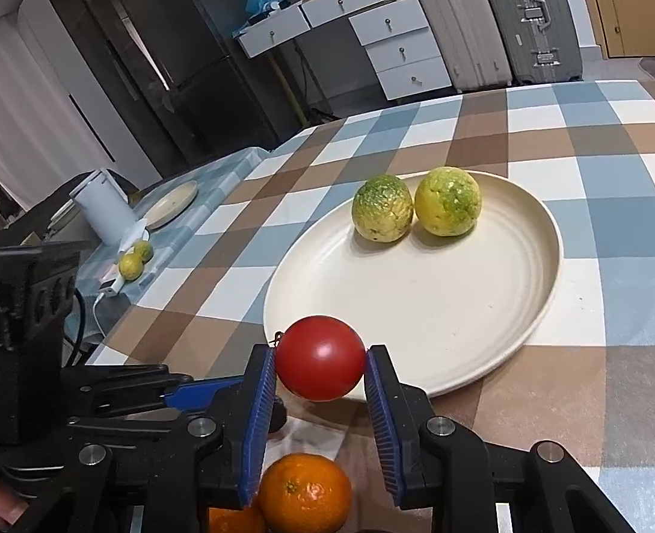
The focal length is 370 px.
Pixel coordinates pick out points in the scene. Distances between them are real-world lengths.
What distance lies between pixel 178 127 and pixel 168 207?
6.733 ft

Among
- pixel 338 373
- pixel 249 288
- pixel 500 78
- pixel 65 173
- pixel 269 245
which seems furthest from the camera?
pixel 65 173

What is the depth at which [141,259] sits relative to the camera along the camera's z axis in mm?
747

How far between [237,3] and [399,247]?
8.714 feet

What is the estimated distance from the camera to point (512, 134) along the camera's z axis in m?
0.34

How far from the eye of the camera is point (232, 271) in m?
0.37

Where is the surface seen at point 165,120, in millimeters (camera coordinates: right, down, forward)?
(-1324, -1200, 2659)

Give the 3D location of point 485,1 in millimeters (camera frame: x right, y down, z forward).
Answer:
(698, -1150, 1192)

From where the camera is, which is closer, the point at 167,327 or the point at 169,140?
the point at 167,327

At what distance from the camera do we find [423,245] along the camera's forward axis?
0.876ft

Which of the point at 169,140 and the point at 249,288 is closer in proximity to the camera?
the point at 249,288

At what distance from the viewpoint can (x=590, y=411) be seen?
0.433 feet

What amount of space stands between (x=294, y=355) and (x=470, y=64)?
5.846ft

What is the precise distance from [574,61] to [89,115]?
370.4cm

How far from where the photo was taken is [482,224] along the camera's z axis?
0.25 meters

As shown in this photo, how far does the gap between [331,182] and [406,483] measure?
1.280 ft

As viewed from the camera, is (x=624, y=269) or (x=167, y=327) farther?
(x=167, y=327)

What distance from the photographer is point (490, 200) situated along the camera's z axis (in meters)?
0.26

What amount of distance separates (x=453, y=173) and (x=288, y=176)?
30.8 centimetres

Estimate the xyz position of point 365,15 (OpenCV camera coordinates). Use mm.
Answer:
(198, -1254, 1532)

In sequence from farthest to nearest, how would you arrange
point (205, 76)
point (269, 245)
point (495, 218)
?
point (205, 76) → point (269, 245) → point (495, 218)

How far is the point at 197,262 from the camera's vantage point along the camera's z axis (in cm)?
43.0

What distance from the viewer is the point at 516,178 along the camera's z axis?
284 mm
